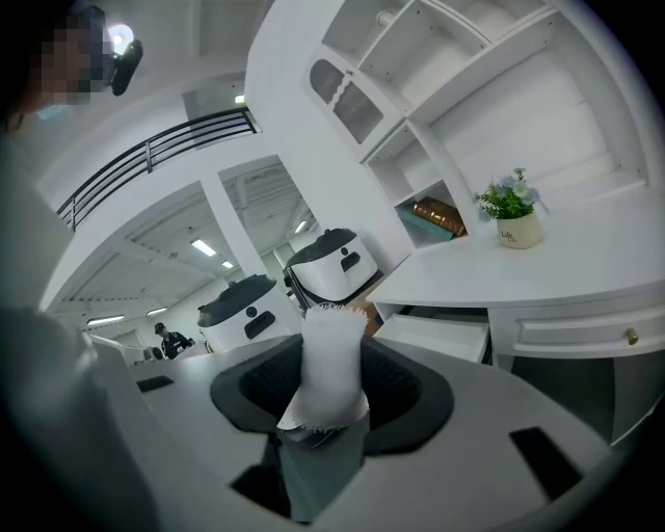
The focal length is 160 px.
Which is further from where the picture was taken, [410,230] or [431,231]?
[410,230]

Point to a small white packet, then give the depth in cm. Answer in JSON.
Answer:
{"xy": [330, 365], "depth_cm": 8.8}

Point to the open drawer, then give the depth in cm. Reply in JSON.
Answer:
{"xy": [436, 336], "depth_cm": 43.0}

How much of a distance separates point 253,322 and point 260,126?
253.8 centimetres

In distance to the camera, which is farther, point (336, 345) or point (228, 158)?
point (228, 158)

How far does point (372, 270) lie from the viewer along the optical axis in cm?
108.6

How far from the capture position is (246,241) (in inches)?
57.62

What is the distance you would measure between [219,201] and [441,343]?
2037mm

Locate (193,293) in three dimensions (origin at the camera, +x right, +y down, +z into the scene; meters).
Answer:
(-4.555, 1.011, 4.100)

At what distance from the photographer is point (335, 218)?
4.940ft

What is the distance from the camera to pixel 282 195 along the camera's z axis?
335.7cm

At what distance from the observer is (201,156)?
1300 millimetres

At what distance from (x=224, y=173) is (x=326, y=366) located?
2186 millimetres

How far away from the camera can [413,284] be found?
46.7 cm

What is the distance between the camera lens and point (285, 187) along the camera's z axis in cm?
307.1

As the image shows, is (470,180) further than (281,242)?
No

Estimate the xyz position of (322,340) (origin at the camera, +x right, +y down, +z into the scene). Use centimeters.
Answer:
(-0.7, 4.9, 9.4)

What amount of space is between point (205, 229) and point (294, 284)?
2725 mm

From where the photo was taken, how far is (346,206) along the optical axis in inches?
50.76
